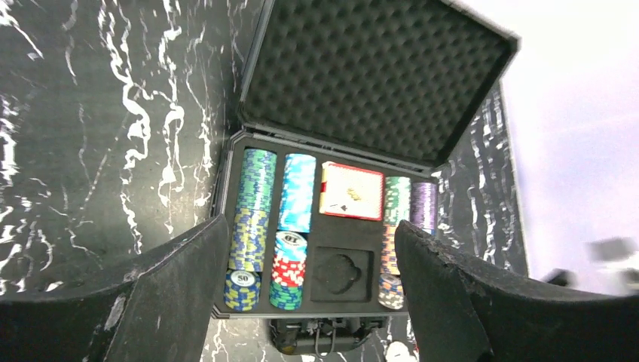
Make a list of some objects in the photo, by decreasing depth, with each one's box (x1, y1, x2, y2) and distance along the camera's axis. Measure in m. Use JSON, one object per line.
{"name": "poker chip", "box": [410, 183, 437, 235], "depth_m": 0.477}
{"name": "poker chip", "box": [384, 176, 411, 225], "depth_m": 0.454}
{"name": "poker chip", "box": [381, 224, 400, 275], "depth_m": 0.439}
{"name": "poker chip", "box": [378, 273, 404, 310], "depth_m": 0.434}
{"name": "black poker chip case", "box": [212, 0, 518, 318], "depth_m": 0.429}
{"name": "poker chip", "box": [278, 154, 316, 233], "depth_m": 0.380}
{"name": "poker chip", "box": [270, 231, 307, 311], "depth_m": 0.369}
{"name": "poker chip", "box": [236, 149, 277, 212], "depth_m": 0.363}
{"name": "poker chip", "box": [228, 208, 268, 272], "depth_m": 0.352}
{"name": "poker chip", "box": [224, 270, 261, 311], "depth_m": 0.349}

